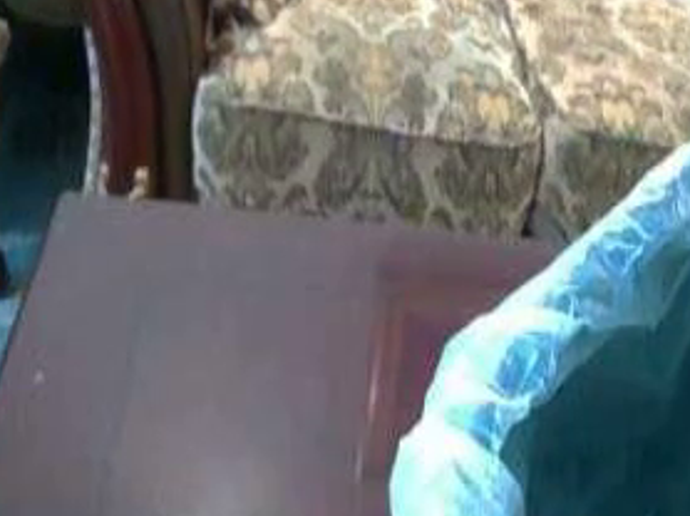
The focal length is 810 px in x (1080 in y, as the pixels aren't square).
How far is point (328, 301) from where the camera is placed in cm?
73.2

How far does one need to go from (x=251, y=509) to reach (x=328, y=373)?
0.444 feet

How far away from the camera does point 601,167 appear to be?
3.919 feet

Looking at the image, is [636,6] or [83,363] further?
[636,6]

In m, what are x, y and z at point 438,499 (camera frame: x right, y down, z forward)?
(0.020, 0.038, 0.163)

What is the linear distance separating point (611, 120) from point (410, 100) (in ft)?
0.99

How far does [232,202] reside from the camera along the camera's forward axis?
1208 millimetres

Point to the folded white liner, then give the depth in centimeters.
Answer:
(527,393), 17.6 centimeters

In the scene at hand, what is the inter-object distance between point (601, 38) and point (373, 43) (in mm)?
416

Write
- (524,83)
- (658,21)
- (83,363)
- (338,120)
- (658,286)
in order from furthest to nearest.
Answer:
(658,21) > (524,83) > (338,120) > (83,363) > (658,286)

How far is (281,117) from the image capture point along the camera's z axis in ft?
3.80

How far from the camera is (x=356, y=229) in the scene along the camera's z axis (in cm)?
80.9

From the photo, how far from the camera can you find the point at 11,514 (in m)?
0.53

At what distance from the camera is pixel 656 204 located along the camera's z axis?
194mm

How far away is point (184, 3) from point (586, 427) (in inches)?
40.40

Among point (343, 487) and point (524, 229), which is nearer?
point (343, 487)

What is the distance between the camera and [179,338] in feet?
2.21

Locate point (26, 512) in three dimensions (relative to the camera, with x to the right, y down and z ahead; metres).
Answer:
(-0.213, 0.128, 0.534)
